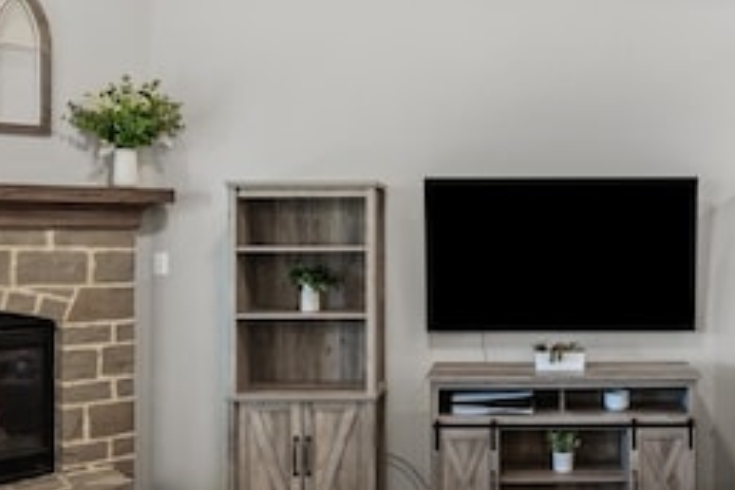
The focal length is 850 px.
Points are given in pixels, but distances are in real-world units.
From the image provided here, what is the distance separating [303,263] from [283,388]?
63 cm

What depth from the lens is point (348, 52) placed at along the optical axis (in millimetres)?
4359

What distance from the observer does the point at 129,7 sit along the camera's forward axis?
4.45 meters

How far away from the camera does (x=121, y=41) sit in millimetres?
4437

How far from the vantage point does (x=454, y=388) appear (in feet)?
12.9

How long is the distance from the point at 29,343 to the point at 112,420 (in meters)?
0.52

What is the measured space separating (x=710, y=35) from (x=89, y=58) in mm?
3060

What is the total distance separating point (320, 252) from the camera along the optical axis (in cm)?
423

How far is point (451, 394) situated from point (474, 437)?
240 millimetres

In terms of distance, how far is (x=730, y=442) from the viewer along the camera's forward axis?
160 inches

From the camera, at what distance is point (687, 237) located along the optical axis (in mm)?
3896

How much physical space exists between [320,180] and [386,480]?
1538 millimetres

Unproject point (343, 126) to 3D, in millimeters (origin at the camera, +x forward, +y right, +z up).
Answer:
(4375, -93, 605)

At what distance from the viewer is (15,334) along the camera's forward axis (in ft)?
13.7

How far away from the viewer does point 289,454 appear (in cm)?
411

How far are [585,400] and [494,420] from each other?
53cm

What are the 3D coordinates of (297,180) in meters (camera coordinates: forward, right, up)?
(4.27, -0.31, 0.32)

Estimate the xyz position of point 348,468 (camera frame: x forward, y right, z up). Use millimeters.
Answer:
(4052, -52, -1032)
